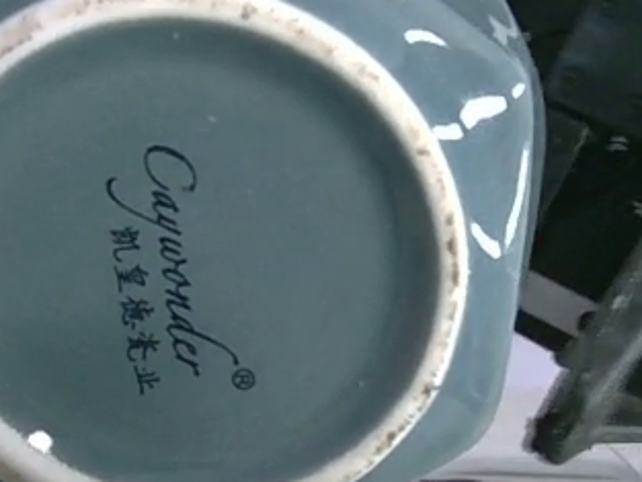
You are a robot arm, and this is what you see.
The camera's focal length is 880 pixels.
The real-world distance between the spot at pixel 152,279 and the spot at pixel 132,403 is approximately 0.4 inches.
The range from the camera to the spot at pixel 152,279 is 2.6 inches.
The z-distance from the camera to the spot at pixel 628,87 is 7.5 inches.
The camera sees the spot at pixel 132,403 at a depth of 2.7 inches.
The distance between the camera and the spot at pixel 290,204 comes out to 2.6 inches.
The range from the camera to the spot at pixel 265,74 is 2.5 inches.
